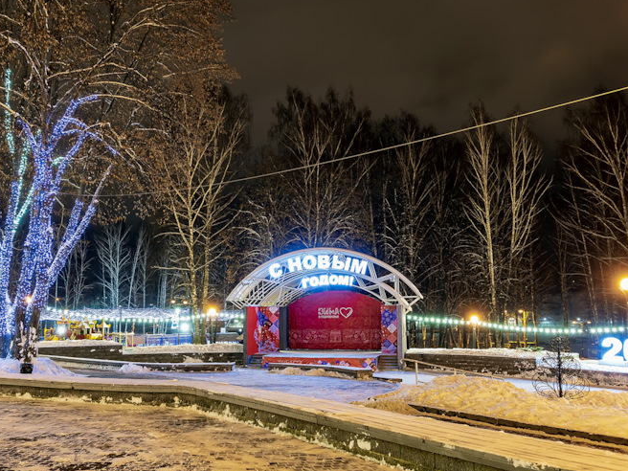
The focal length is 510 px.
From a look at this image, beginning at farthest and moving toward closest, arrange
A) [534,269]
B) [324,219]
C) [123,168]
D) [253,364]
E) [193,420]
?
[534,269] > [324,219] > [253,364] > [123,168] > [193,420]

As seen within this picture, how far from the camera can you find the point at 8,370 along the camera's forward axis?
50.2ft

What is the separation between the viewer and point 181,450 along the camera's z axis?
701 cm

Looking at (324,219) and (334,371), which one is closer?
(334,371)

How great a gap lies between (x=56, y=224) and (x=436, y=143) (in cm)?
3031

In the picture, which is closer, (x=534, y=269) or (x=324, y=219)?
(x=324, y=219)

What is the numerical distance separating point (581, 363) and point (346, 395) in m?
9.50

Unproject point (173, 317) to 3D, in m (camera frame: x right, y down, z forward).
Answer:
(-10.04, 5.85, 35.95)

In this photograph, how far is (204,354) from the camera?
24935 mm

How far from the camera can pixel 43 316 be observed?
105 feet

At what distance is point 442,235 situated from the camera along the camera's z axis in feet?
118

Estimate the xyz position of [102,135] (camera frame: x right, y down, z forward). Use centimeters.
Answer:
(-734, -347, 1750)

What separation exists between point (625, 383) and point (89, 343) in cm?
2237

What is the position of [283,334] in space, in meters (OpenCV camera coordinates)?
(-1.61, 5.22, 26.77)

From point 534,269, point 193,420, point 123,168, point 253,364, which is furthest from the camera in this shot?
point 534,269

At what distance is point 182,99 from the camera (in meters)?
19.4

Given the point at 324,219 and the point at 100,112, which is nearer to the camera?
the point at 100,112

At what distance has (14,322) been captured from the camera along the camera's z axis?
17463 millimetres

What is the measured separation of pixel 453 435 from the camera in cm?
621

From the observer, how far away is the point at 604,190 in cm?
3169

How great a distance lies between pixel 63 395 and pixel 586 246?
36.3m

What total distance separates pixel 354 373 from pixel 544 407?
10.0 m

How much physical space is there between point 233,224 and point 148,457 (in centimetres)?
3618
